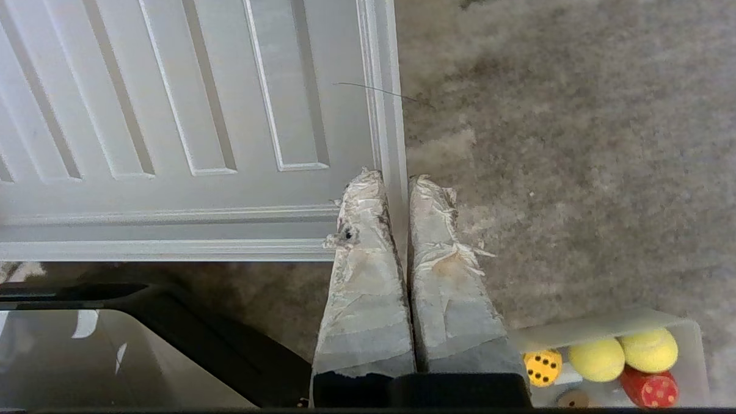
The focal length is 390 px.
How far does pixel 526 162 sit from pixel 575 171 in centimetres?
6.9

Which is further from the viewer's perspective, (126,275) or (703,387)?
(126,275)

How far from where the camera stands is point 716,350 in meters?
0.568

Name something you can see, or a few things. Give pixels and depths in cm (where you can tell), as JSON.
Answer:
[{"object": "red die", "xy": [650, 386], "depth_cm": 52.1}, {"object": "clear box", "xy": [611, 322]}, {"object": "yellow die", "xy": [542, 366], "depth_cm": 52.1}, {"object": "ribbed lid", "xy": [152, 110]}, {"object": "tan die", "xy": [573, 399]}]

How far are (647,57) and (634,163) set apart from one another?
5.61 inches

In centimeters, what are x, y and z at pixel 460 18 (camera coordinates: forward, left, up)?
(53.7, -12.5, 25.7)

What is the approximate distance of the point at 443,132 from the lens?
1.811 feet

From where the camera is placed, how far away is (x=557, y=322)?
56.9 cm

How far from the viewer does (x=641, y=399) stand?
20.66 inches

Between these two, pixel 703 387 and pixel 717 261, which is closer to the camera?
pixel 703 387

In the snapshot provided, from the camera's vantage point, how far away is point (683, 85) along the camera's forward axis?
534 mm

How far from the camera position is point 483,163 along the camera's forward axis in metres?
0.554

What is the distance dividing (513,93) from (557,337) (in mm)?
335

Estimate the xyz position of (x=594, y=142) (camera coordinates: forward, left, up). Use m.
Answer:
(0.545, -0.312, 0.089)

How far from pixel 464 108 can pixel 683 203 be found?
0.332 m

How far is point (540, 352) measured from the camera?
516mm

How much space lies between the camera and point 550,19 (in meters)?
0.533

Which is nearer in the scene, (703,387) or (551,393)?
(703,387)
